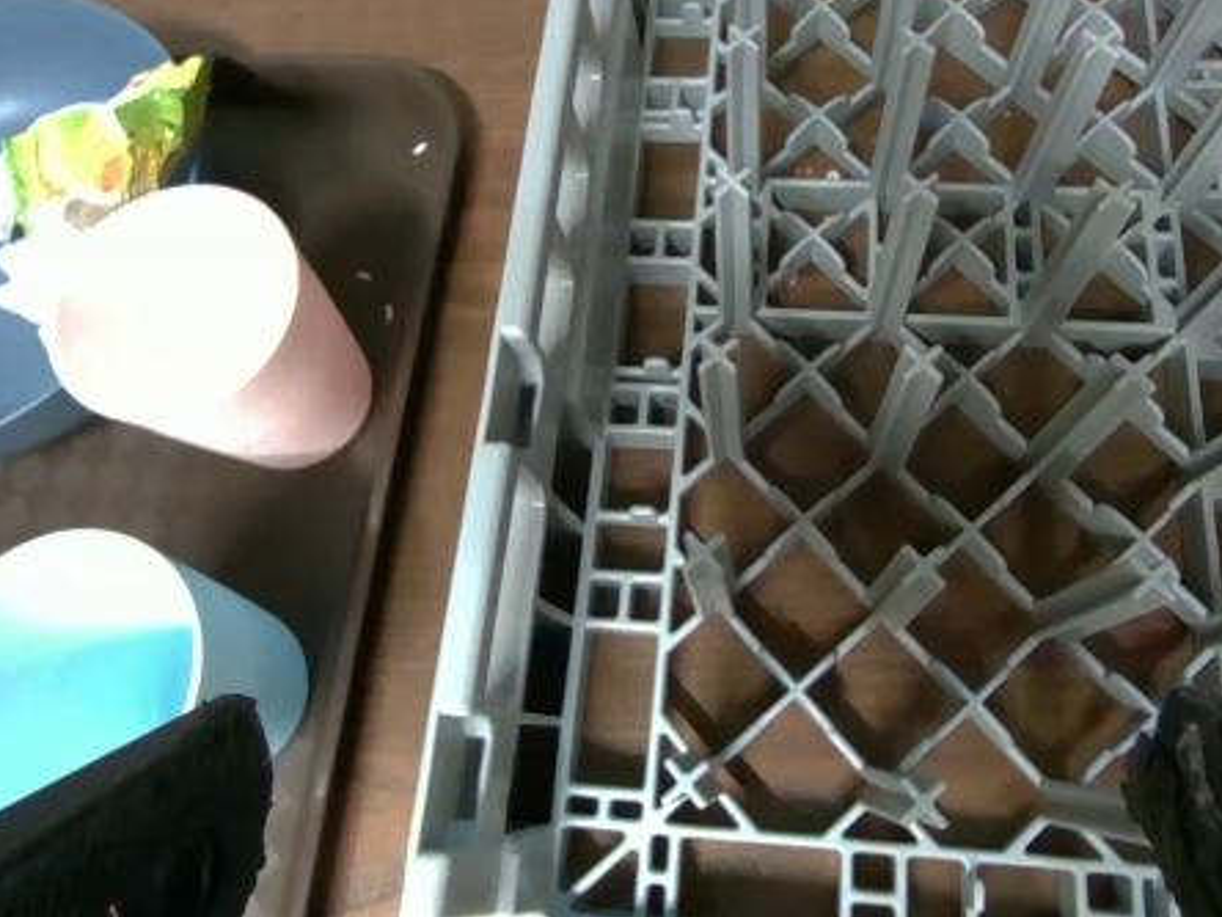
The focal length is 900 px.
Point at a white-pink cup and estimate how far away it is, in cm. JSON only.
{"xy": [199, 345], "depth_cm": 27.9}
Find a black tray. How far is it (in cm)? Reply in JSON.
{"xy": [334, 130], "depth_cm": 38.0}
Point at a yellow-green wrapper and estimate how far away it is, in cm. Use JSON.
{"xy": [97, 155], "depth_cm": 34.1}
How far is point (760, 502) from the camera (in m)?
0.309
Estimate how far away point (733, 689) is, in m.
0.295
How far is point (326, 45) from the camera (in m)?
0.400
